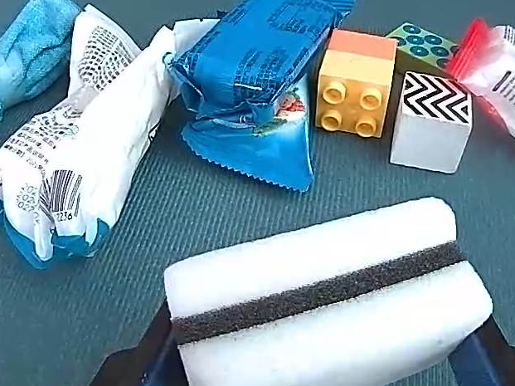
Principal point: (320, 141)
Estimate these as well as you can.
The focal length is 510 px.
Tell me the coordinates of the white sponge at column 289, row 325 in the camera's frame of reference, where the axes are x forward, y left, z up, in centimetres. (8.5, 0.7, -2.7)
